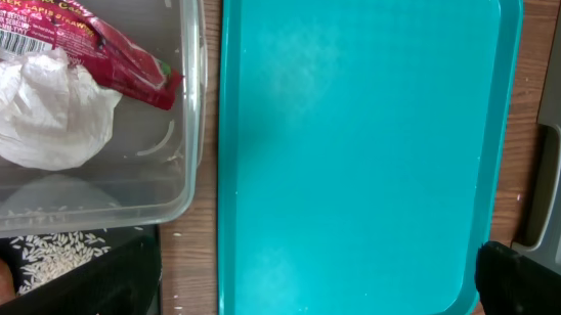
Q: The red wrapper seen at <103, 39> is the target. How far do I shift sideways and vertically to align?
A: Left by 149 mm, then up by 32 mm.
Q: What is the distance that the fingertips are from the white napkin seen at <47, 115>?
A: Roughly 218 mm.
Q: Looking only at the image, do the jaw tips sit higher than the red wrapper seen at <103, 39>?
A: No.
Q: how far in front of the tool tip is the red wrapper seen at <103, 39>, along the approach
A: Roughly 165 mm.
